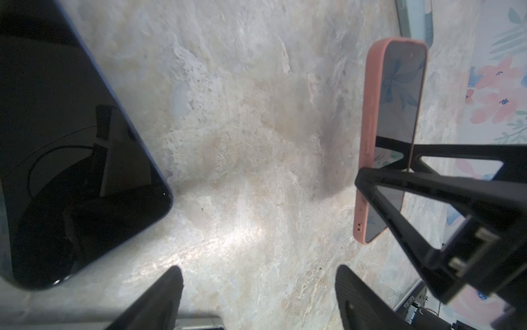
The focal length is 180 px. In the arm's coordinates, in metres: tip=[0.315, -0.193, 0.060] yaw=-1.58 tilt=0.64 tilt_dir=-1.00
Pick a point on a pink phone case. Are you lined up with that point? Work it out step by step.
Pink phone case: pixel (376, 54)
Where the gripper would land if lowered straight down: (220, 234)
Gap right in the image ~ 0.085 m
Gap up in the image ~ 0.115 m
Image right, in the arm's axes = (cos(yaw), sin(yaw)) = (cos(-1.58), sin(-1.58)) = (-0.009, -1.000)
Image up, in the arm's axes = (-sin(yaw), cos(yaw)) = (1.000, -0.009)
Move = gap right * image right + gap up * image up = 0.085 * (-0.009, -1.000) + 0.115 * (1.000, -0.009) = (0.114, -0.086) m
Goal = tip + move = (0.315, -0.193) + (0.114, -0.086) = (0.429, -0.279) m
Length of the move = sqrt(0.114**2 + (-0.086)**2) = 0.143 m
Lined up (within 0.02 m)? 0.143 >= 0.02, so no
